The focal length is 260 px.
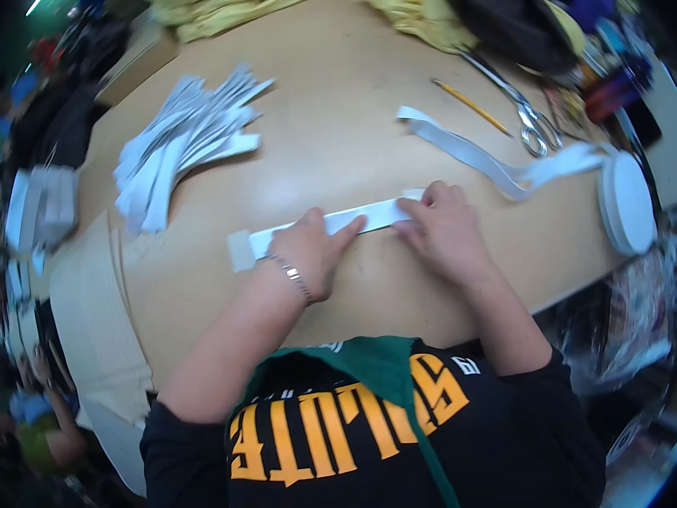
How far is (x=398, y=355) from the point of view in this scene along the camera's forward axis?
0.781 feet

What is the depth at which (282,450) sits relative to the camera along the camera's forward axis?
151 millimetres

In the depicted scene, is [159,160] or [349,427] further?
[159,160]

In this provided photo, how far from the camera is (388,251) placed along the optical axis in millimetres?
331

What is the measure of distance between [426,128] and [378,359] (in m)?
0.29

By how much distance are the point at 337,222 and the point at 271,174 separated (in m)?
0.12

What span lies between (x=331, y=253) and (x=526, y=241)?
0.946 ft

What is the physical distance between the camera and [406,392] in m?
0.18

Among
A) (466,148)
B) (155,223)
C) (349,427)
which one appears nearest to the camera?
(349,427)

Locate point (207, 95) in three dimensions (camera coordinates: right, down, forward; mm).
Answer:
(-208, -256, 321)

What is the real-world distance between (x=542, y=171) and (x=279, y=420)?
45.7 cm

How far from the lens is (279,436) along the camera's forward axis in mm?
162

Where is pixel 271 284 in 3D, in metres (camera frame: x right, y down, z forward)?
(-0.055, 0.025, 0.208)

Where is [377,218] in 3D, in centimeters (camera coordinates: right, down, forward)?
(4.8, -4.3, 31.7)

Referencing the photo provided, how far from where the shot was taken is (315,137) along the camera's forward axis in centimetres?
33.3

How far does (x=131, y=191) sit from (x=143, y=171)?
1.75 inches

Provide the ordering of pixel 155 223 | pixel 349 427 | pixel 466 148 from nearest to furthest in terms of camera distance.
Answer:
pixel 349 427, pixel 466 148, pixel 155 223

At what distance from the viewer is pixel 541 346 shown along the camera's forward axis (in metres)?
0.21

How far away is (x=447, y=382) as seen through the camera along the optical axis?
180 mm

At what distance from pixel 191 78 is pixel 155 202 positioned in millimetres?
231

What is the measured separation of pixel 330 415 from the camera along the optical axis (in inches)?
7.08

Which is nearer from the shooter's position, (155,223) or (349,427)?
(349,427)
